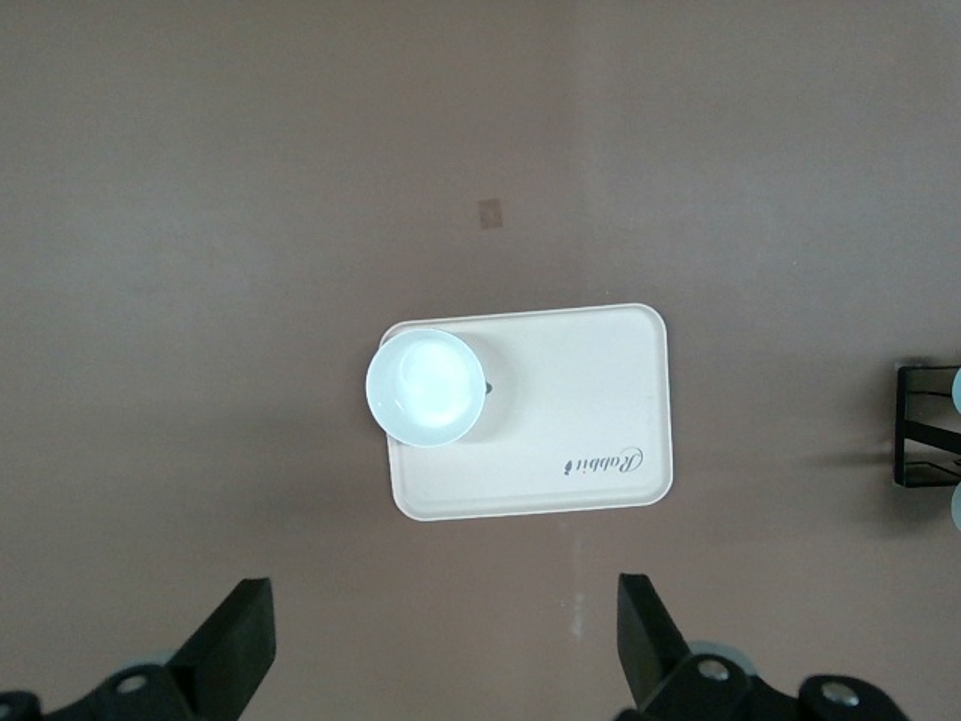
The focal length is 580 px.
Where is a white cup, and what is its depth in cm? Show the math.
Position in the image: (425, 374)
Opposite edges: (367, 388), (485, 388)
Apparent size = 485 - 367 = 118 px
Actual size: about 11.9 cm
Distance from the camera = focal length * actual size / apparent size = 580 * 11.9 / 118 = 58.5 cm
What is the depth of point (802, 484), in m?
0.632
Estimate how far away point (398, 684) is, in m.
0.664
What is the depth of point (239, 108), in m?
0.608
